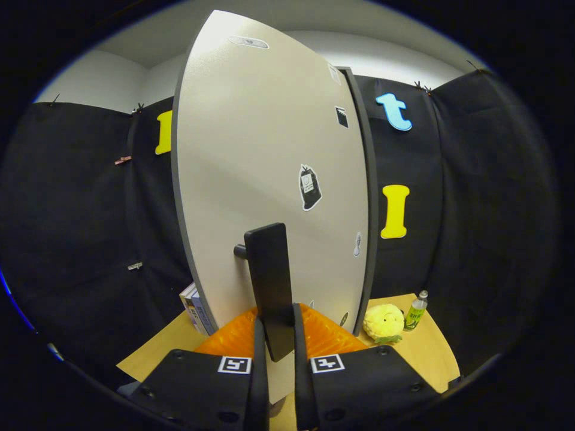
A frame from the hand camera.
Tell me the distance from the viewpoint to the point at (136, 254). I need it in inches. 34.5 inches
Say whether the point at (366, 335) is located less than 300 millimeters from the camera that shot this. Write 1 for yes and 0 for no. 0
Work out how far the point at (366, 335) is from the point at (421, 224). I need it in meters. 0.683 meters
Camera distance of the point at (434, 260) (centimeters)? 86.3 centimeters
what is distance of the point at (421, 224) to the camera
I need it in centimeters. 85.0 centimeters
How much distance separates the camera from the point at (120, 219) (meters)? 0.804 meters
